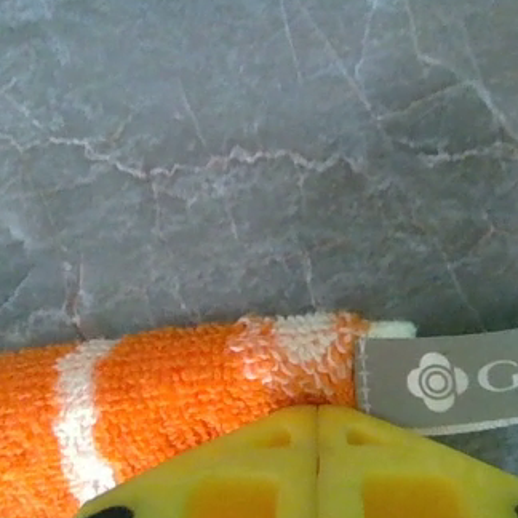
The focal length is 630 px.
Query: Sideways direction to move the gripper away from the pale woven label?
Result: left
Query: Should the gripper move down or up in the image to line up with the pale woven label?
Result: up
